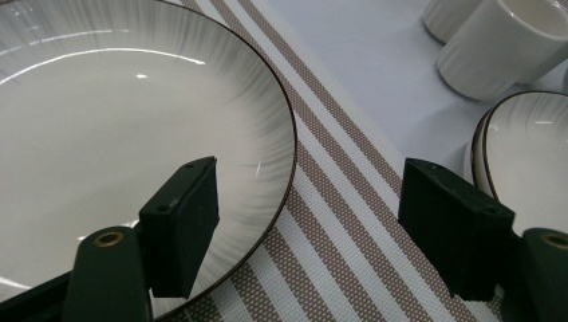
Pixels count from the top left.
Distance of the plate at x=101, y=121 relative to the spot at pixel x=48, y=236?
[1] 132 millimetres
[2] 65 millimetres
[2] 65 millimetres
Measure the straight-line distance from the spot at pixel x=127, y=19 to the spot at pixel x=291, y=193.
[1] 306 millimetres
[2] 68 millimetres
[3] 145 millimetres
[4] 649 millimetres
[3] 145 millimetres
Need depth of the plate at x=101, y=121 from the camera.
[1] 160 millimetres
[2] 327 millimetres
[1] 160 millimetres
